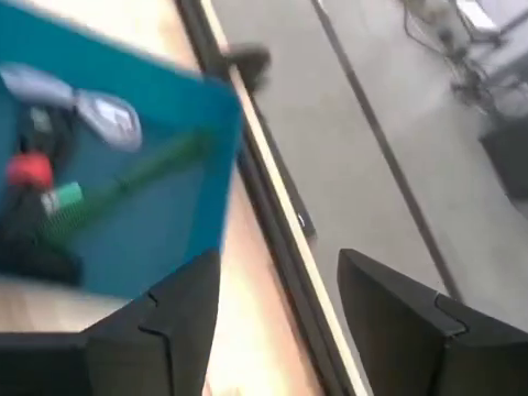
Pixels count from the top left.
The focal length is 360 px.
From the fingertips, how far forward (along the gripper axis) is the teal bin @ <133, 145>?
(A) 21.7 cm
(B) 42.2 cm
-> (A)
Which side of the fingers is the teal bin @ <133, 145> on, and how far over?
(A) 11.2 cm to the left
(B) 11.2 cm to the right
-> (A)
